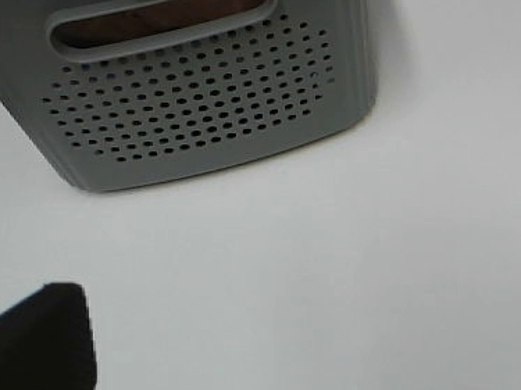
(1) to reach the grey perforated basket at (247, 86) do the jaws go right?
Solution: no
